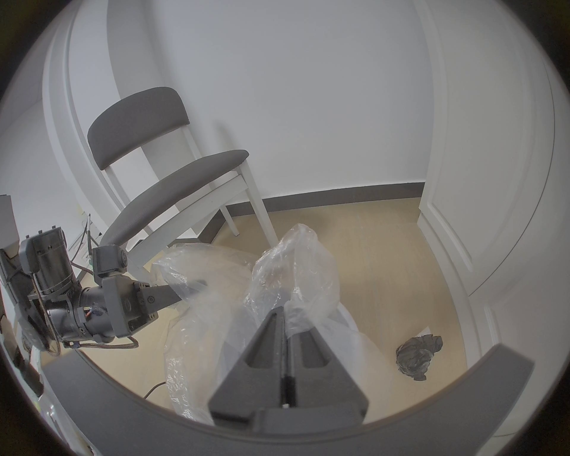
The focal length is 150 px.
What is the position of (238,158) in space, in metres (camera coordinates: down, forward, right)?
(-0.154, 0.314, -0.102)

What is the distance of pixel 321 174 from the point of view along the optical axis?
0.721 meters

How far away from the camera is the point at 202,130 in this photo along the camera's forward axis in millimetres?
641

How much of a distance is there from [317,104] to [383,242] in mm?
615

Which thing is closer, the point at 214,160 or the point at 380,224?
the point at 214,160

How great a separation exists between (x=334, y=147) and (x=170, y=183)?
638 mm

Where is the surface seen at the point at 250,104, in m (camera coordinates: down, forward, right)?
(-0.535, 0.543, -0.148)

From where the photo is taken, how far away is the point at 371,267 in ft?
1.605

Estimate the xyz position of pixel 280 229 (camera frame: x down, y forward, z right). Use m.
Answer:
(0.002, 0.780, -0.024)

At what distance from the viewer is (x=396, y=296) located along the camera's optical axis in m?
0.388

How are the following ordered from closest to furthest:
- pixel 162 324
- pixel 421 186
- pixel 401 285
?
pixel 401 285, pixel 162 324, pixel 421 186

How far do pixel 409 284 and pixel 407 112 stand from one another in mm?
675

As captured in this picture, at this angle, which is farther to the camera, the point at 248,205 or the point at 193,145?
the point at 248,205

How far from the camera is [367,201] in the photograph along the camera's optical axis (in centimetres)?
76.0

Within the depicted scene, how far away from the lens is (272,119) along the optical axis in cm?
58.0

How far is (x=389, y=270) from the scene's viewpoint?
456mm

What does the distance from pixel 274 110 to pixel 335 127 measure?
268 millimetres

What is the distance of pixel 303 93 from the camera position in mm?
488

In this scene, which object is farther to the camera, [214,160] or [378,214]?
[378,214]

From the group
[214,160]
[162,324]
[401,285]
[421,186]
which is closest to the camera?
[214,160]

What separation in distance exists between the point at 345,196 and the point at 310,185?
0.193 m

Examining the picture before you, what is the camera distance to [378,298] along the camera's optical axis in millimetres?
405

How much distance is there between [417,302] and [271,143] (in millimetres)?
829
